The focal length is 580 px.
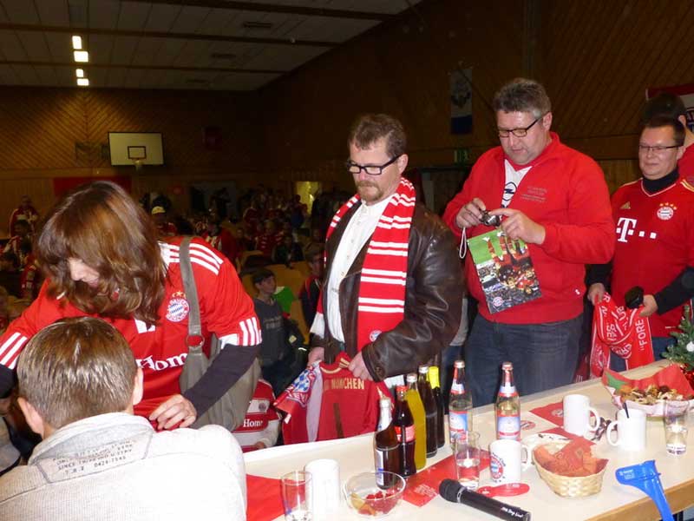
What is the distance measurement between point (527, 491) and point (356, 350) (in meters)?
0.87

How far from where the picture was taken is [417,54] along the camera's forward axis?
10.4m

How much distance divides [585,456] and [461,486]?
0.36 m

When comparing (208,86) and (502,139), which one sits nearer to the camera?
(502,139)

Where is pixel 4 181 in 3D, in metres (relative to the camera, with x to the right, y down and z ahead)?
(-9.76, -2.24, 16.58)

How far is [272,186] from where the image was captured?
61.5 feet

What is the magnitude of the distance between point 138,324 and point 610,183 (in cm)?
652

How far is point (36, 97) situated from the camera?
54.9 feet

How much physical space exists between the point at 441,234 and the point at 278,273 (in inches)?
241

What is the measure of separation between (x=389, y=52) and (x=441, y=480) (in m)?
10.8

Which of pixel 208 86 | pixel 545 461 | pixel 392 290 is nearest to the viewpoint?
pixel 545 461

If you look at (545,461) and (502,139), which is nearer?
(545,461)

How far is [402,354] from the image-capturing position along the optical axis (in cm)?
208

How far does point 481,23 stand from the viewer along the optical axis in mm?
8625

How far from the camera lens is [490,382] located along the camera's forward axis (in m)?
2.54

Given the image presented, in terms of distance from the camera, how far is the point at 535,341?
2.40 meters

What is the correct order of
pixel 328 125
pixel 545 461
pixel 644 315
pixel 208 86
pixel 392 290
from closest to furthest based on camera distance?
pixel 545 461
pixel 392 290
pixel 644 315
pixel 328 125
pixel 208 86

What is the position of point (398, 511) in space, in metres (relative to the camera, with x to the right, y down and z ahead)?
(0.13, 0.62, 1.44)

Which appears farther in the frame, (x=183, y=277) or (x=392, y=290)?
(x=392, y=290)

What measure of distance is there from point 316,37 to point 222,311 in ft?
37.6

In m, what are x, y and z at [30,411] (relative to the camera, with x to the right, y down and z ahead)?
(-0.65, 0.31, 1.19)

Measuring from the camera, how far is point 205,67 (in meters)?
14.8

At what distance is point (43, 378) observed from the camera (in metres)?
1.16
